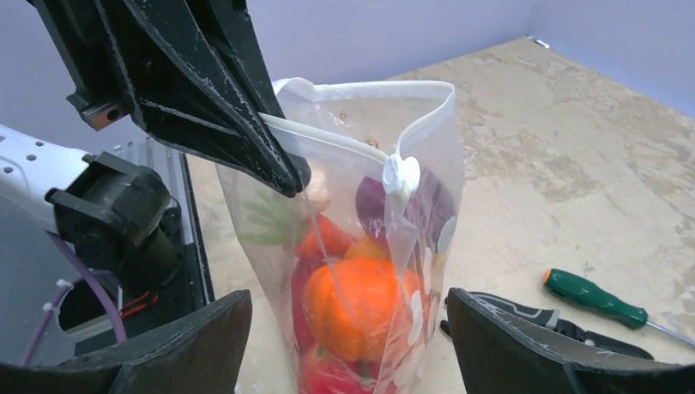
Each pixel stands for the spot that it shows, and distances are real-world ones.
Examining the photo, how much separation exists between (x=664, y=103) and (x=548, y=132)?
201 mm

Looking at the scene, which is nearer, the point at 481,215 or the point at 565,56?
the point at 481,215

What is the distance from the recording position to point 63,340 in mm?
376

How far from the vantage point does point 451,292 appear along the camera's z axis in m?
0.139

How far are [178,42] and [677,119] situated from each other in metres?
0.681

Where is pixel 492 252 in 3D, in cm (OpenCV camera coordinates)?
(16.0, 6.2, 40.7)

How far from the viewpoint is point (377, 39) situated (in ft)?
2.196

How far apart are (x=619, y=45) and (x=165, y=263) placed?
76.9 cm

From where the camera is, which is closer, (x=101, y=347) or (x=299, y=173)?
(x=299, y=173)

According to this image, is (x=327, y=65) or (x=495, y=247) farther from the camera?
(x=327, y=65)

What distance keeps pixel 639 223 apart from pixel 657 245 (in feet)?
0.105

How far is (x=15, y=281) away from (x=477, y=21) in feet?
2.742

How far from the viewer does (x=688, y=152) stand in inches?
19.17

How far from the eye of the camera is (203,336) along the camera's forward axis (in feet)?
0.318

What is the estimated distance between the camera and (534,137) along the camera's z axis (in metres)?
0.540

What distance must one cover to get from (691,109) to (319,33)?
58.3cm

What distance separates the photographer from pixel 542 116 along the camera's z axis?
574mm

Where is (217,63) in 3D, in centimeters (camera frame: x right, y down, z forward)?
(-5.0, -5.1, 14.4)

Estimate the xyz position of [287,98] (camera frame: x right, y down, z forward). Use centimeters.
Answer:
(-3.3, -5.5, 20.9)

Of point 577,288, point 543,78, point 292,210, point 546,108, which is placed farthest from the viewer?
point 543,78

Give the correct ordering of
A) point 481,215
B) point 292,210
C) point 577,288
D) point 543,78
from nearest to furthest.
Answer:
1. point 292,210
2. point 577,288
3. point 481,215
4. point 543,78

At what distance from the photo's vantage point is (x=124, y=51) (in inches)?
5.75

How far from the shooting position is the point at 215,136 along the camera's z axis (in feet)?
0.569
